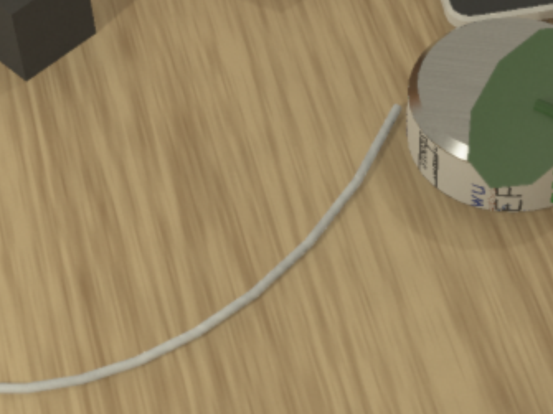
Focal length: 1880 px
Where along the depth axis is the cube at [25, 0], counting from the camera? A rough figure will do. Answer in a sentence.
I'd estimate 804 mm.
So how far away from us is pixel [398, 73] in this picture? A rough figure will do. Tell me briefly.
Maybe 823 mm.
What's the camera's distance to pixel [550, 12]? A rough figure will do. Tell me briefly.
Close to 835 mm.
